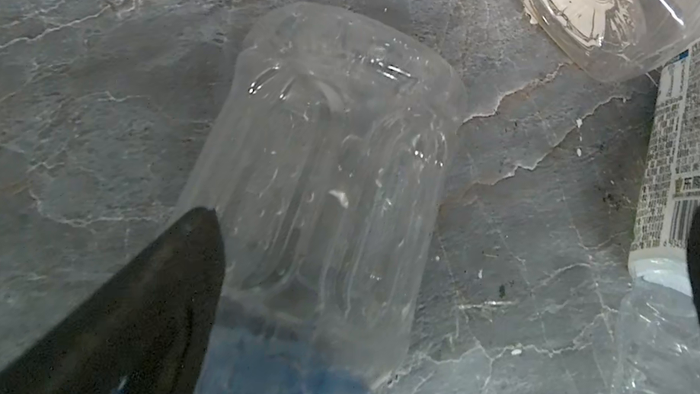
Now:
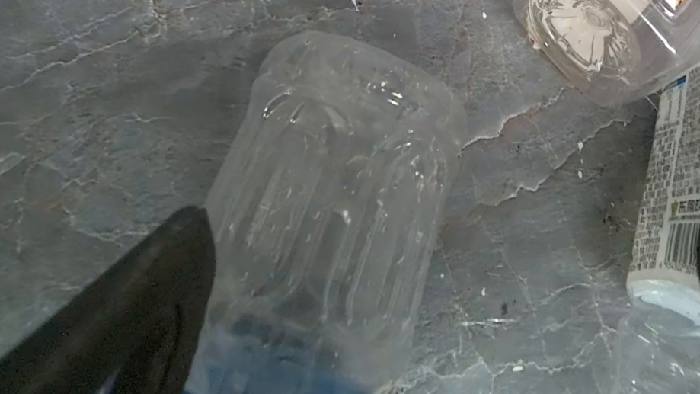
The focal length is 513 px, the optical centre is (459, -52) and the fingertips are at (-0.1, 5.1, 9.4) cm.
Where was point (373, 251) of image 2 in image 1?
[371, 235]
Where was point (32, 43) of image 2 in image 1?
out of view
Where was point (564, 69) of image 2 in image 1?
[563, 45]
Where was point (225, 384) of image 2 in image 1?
[210, 382]
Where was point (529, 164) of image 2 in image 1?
[527, 142]
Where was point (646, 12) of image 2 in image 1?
out of view
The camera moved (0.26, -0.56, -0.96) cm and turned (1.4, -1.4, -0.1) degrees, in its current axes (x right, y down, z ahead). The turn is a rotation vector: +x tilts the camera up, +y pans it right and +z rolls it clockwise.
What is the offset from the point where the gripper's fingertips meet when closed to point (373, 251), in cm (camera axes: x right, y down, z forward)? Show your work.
Match in image 1: (371, 235)
Lens distortion: small
With the camera's turn undone = (371, 235) rotated by (-1.4, 1.4, 0.1) degrees = (382, 250)
Disparity in x = 382 - 373 = 9 px, too small to triangulate
Depth ≈ 13.2 cm
Right of the camera ≈ -2.2 cm
Down from the camera ≈ 7.3 cm
Offset = (right, down, depth) - fingertips = (-2.2, 7.3, 13.2) - (-0.1, 5.1, 9.4) = (-2.1, 2.2, 3.8) cm
Between the fingers? no
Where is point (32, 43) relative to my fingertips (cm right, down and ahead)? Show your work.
Match in image 1: out of view, so can't triangulate
Depth ≈ 16.9 cm
Right of the camera ≈ -14.1 cm
Down from the camera ≈ 2.9 cm
Offset = (right, down, depth) - fingertips = (-14.1, 2.9, 16.9) - (-0.1, 5.1, 9.4) = (-14.0, -2.2, 7.5) cm
Between the fingers? no
